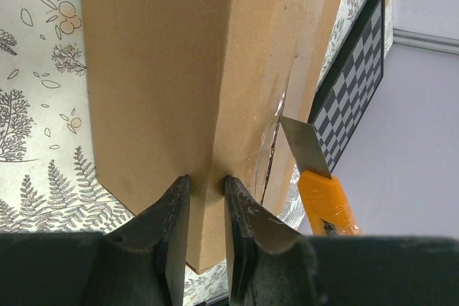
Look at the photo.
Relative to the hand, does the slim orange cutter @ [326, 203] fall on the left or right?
Right!
